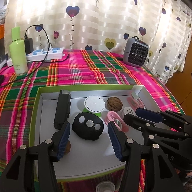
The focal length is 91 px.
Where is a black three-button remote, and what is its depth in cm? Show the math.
Position in the image: (88, 127)
Opposite edges: (73, 120), (102, 132)
Size in pixels = √((102 - 73)² + (132 - 120)²) = 31 px
Physical size ≈ 4.7 cm
Distance from the camera = focal length × physical size / size in pixels = 91 × 4.7 / 31 = 13.8 cm
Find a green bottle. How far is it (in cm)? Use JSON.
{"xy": [18, 51], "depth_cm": 16.6}
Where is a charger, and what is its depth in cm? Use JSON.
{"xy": [47, 53], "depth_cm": 28.1}
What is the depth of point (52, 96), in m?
0.167
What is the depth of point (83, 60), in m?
0.319
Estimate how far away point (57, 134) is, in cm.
8.9
